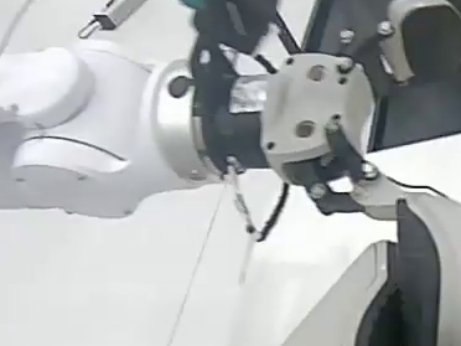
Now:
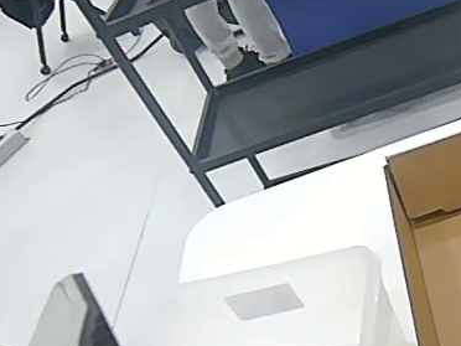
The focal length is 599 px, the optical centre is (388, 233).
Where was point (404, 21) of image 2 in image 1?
out of view
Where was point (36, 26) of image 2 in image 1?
out of view
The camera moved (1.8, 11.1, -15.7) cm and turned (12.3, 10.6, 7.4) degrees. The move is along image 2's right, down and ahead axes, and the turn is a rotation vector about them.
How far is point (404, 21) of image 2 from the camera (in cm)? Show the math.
Same point in image 1: out of view, so can't triangulate
Depth by eye ~ 161.5 cm
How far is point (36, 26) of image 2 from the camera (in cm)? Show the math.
Same point in image 1: out of view, so can't triangulate
Depth by eye ~ 362.5 cm
